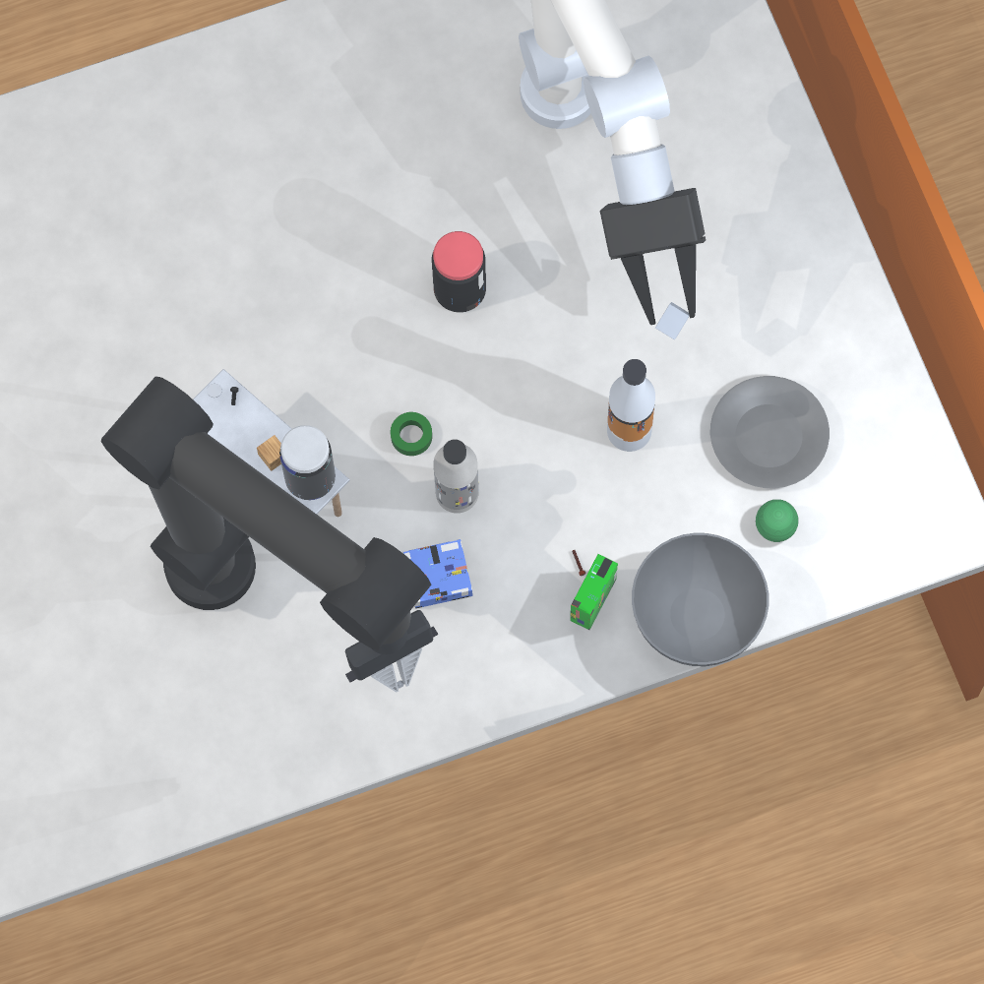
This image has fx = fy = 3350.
[request] How far are the cube @ (270, 453) and the jar @ (307, 462) from each other?
[reply] 11 cm
[request] What's the range from the camera to the jar @ (307, 462)?
[reply] 419 cm
[request] Judging by depth only, is pixel (967, 815) nearer to the viewer than the cube @ (270, 453)?
[reply] no
[request] Please tell me the depth of pixel (723, 450) as seen from the camera.
[reply] 447 cm
[request] how far is pixel (144, 323) from pixel (218, 504) in real life
[reply] 66 cm
[request] Compute the depth of pixel (290, 509) in camera coordinates.
[reply] 396 cm
